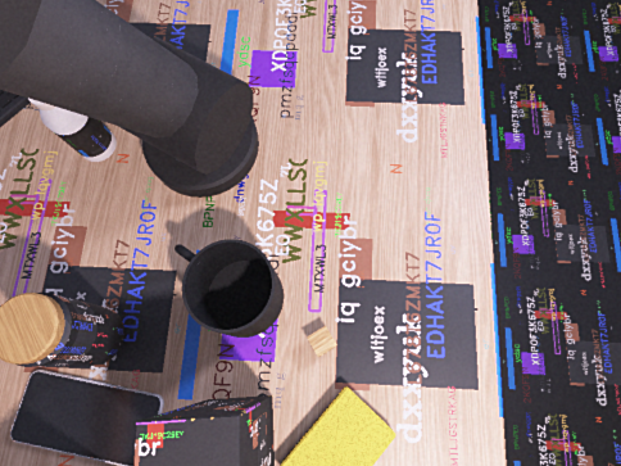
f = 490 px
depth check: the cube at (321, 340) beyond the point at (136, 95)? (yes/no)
Yes

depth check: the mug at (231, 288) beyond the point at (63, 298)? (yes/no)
Yes

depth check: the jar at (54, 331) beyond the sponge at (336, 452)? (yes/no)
No

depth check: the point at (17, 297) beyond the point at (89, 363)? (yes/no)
No

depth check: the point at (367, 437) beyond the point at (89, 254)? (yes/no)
No

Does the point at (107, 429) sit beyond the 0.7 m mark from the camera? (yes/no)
No

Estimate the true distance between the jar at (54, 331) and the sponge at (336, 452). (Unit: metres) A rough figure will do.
~0.29 m

